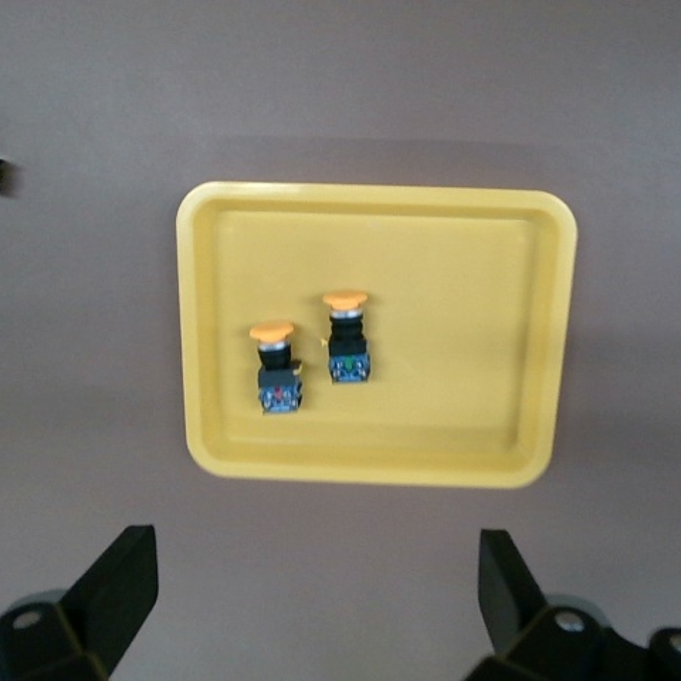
Is the arm lined up on the yellow button at (270, 332), give or take 1 inch?
nope

how far forward must the claw go to be level with the yellow button at (270, 332)
A rough figure will do. Write numbers in words.
thirteen inches

